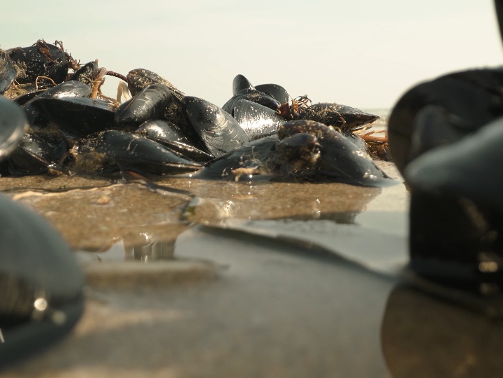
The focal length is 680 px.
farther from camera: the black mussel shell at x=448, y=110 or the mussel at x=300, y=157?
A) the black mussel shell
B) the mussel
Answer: B
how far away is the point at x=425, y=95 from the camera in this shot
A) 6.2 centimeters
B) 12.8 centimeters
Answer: B
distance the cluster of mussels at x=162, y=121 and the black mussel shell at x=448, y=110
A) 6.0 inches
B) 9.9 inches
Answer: A
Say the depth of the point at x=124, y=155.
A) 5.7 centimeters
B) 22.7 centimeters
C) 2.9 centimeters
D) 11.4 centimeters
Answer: B
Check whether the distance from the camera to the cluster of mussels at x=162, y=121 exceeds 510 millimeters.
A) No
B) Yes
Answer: A
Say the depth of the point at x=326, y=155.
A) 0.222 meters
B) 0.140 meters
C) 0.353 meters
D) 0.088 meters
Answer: A
